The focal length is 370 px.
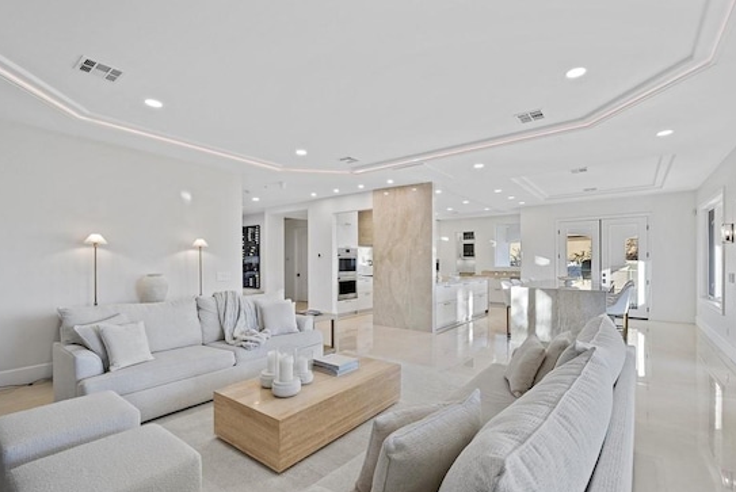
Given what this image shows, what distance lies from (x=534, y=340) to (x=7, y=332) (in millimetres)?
5099

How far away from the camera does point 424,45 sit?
250 centimetres

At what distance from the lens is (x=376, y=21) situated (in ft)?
7.42

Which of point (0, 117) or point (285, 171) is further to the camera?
point (285, 171)

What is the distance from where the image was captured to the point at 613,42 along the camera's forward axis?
2399mm

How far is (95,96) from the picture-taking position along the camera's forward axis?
3399 millimetres

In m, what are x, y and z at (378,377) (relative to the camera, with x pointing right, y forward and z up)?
(0.10, 2.99, -1.07)

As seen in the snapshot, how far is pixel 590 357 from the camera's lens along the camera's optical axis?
1.48 m

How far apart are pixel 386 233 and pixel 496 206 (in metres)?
3.55

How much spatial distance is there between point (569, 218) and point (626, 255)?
4.62 feet

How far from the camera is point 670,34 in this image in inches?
90.4

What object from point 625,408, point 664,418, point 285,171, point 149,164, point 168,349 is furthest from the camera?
point 285,171

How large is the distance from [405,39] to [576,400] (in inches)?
90.6

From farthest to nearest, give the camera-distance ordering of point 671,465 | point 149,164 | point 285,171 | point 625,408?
point 285,171, point 149,164, point 671,465, point 625,408

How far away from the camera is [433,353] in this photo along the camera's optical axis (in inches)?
199

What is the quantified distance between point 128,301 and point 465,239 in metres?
8.92

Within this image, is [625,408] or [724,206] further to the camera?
[724,206]

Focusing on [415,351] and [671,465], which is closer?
[671,465]

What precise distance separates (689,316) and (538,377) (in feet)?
23.4

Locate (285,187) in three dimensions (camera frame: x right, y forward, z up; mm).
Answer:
(-1538, 7089, 1090)

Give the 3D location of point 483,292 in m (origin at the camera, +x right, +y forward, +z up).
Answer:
(2.66, 8.34, -1.06)

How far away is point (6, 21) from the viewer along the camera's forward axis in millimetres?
2364

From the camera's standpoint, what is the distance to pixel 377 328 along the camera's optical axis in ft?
22.6
